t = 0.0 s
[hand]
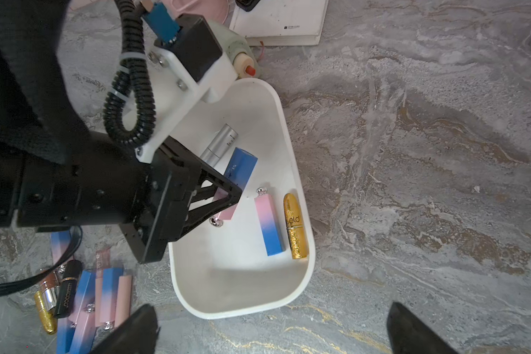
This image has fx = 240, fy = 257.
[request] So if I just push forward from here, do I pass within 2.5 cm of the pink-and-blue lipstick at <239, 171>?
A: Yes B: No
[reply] B
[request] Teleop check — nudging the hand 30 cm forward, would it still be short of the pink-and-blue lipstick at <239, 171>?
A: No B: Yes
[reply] A
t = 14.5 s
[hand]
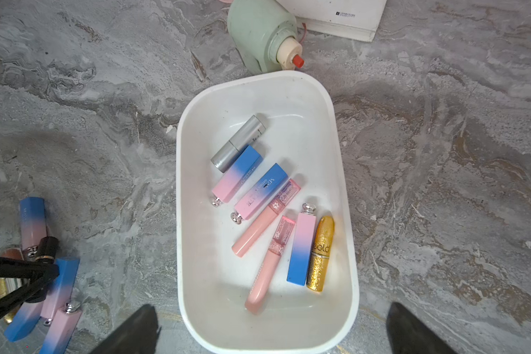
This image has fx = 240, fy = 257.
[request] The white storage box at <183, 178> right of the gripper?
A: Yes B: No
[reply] B
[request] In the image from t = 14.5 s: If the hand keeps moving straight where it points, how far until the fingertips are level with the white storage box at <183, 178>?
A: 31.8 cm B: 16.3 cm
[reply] B
